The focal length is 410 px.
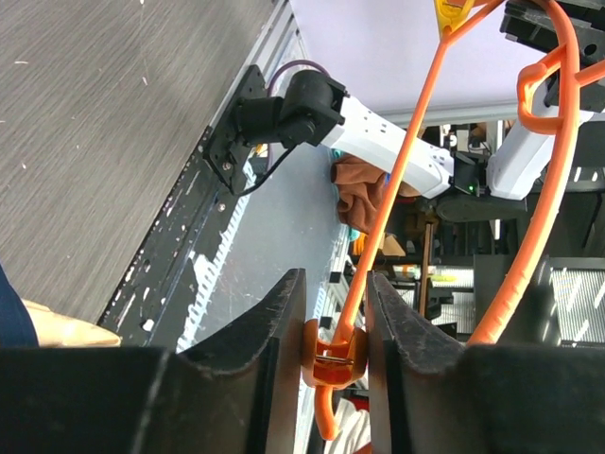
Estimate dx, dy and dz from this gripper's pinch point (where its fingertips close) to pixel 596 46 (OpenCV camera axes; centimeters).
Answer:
(19.1, -14.3, 11.4)

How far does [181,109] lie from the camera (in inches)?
19.01

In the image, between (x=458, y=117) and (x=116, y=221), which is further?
(x=458, y=117)

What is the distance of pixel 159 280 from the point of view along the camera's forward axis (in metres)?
0.448

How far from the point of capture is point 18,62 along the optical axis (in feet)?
1.046

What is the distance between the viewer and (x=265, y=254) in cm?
66.2

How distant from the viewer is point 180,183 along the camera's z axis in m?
0.481

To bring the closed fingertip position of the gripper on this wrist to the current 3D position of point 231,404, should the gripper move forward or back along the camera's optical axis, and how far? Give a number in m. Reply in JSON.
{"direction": "back", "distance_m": 0.097}

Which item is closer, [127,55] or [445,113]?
[127,55]

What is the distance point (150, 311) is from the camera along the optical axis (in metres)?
0.436

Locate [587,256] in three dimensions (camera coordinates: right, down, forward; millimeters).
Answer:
(2967, 309, 3988)

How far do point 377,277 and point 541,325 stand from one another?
14.155 ft

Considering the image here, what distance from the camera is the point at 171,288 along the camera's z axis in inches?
18.24

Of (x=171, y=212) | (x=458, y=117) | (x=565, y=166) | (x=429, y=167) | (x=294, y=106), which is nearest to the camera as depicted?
(x=565, y=166)

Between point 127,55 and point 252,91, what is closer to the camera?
point 127,55

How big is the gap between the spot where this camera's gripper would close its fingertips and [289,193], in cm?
60.8

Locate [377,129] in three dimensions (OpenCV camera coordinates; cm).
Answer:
(10.2, -13.2, 54.4)

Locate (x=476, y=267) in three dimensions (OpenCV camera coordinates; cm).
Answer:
(166.1, 38.2, 375.5)

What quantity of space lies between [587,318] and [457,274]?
1.490 m

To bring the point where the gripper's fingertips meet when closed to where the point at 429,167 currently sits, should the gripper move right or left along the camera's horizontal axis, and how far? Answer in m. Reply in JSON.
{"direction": "right", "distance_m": 0.169}

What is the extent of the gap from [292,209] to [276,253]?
4.05 inches

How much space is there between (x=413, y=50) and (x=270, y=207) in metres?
0.409

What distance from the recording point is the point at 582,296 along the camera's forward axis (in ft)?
12.397

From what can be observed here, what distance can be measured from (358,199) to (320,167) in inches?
5.00

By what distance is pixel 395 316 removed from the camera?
0.311 feet

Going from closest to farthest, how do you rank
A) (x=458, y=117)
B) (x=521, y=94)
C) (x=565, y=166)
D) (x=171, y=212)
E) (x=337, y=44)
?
(x=565, y=166) < (x=521, y=94) < (x=171, y=212) < (x=337, y=44) < (x=458, y=117)

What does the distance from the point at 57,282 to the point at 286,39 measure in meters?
0.586
